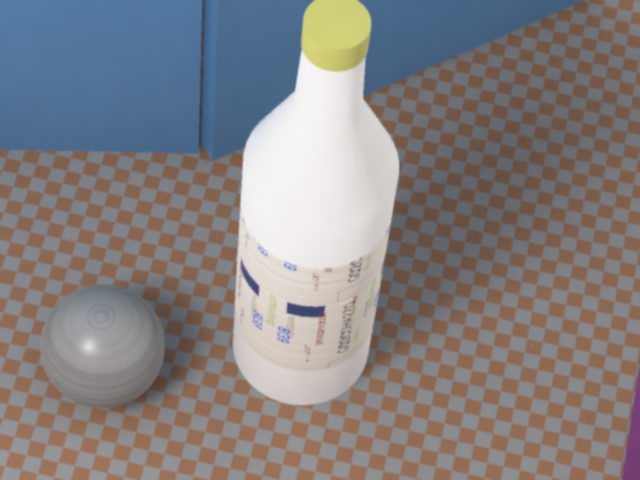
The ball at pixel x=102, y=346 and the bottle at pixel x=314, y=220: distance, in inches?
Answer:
6.5
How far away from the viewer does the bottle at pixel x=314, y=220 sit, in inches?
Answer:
40.9
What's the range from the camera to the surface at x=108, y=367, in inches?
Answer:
45.0
